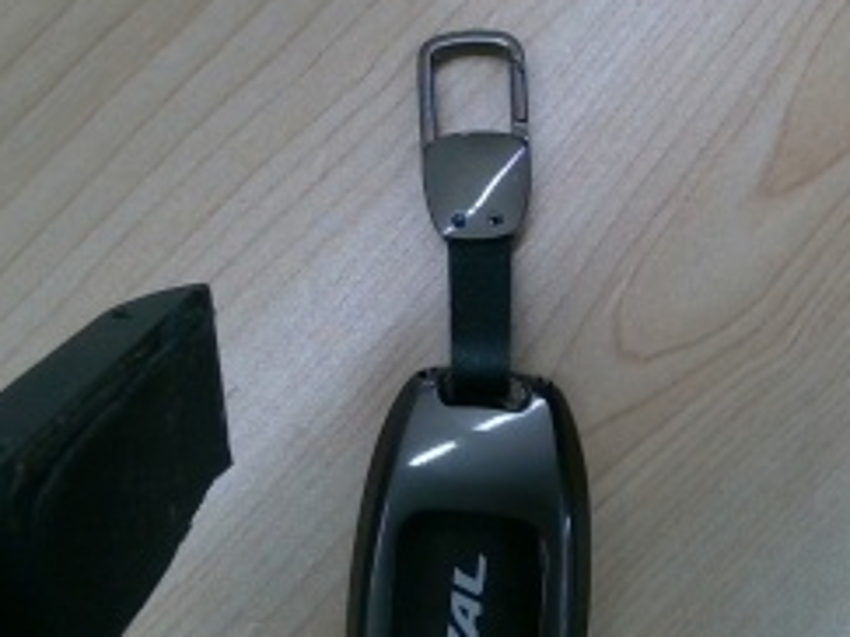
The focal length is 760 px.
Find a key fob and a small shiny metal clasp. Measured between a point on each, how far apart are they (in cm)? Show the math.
Key fob: at (466, 617), depth ~ 13.1 cm
Small shiny metal clasp: at (477, 162), depth ~ 14.3 cm
Gap across the image ~ 8.0 cm
Depth gap = 14.3 - 13.1 = 1.2 cm
Distance = sqrt(gap across the image**2 + depth gap**2) = sqrt(8.0**2 + 1.2**2) = 8.1 cm
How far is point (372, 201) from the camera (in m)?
0.152
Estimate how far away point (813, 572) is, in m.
0.141
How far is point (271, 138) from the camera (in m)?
0.155
